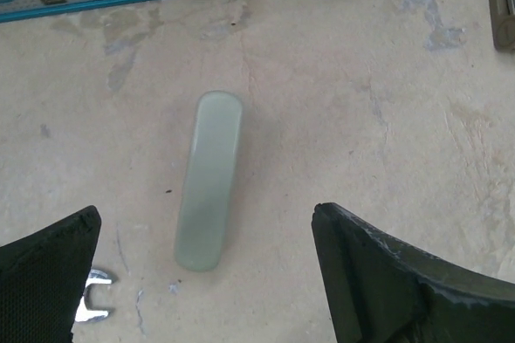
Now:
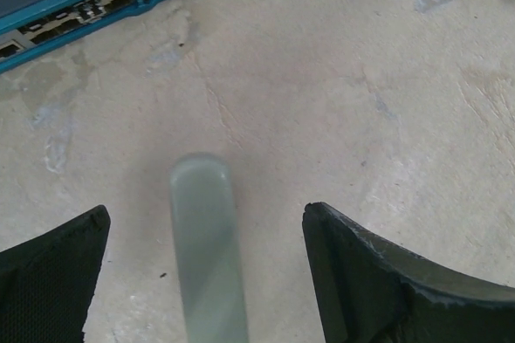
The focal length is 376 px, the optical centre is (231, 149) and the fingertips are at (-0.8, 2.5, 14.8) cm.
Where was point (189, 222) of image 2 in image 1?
[202, 148]
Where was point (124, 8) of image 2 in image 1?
out of view
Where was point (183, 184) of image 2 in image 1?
[209, 108]
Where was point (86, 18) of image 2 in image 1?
out of view
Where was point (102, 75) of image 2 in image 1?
[167, 30]
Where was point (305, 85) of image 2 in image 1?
[320, 80]
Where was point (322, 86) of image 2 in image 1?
[333, 84]
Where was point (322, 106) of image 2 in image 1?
[329, 99]
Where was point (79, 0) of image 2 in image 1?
out of view
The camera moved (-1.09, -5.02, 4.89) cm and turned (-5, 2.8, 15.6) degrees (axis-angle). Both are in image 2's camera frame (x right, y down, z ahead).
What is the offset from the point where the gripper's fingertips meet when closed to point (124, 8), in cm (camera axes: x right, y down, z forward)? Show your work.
Same point in image 1: out of view, so can't triangulate
Depth by eye ≈ 21.2 cm
Right of the camera = (x - centre x) × depth / focal length = (124 - 231) × 21.2 / 376 = -6.0 cm
Down from the camera = (y - centre y) × depth / focal length = (8 - 149) × 21.2 / 376 = -7.9 cm
Offset = (right, down, depth) - fingertips = (-6.0, -7.9, 21.2) - (-0.8, 2.5, 14.8) = (-5.2, -10.4, 6.4) cm
Between the fingers? no
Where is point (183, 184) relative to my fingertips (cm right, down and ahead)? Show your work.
Same point in image 1: (209, 108)
Lens distortion: small
With the camera's turn undone = (209, 108) rotated by (5, -2.8, -15.6) degrees = (175, 85)
Disparity in y = 85 - 184 = -99 px
Pixels from centre = 85 - 149 = -64 px
Depth = (focal length × move down - pixels from centre × move ahead) / disparity = (376 × (-5.02) - (-64) × 4.89) / (-99) = (-1887.52 - (-312.96)) / (-99) = -1574.56 / (-99) = 15.9 cm
Right of the camera = (x - centre x) × depth / focal length = (183 - 231) × 15.9 / 376 = -2.0 cm
Down from the camera = (y - centre y) × depth / focal length = (184 - 149) × 15.9 / 376 = 1.5 cm
Offset = (right, down, depth) - fingertips = (-2.0, 1.5, 15.9) - (-0.8, 2.5, 14.8) = (-1.2, -1.0, 1.1) cm
Between the fingers? no
